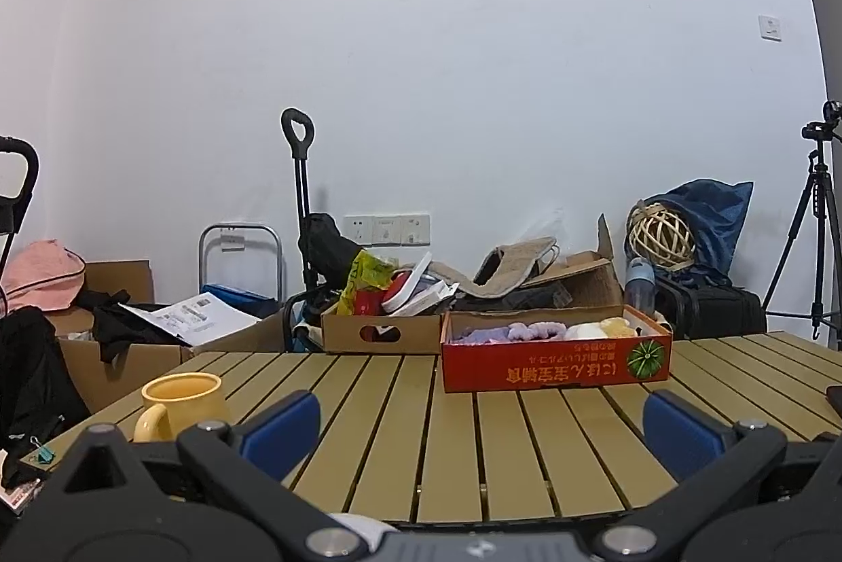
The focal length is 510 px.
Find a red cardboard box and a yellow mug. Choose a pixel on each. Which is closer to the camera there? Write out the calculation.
Red cardboard box: at (605, 361), depth ≈ 69.6 cm
Yellow mug: at (178, 400), depth ≈ 43.3 cm
Compare the depths: 43.3 < 69.6
Closer to the camera: yellow mug
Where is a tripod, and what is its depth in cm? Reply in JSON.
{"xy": [819, 185], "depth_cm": 117.8}
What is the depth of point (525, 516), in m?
0.385
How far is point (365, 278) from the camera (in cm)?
87.4
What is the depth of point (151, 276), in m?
1.479
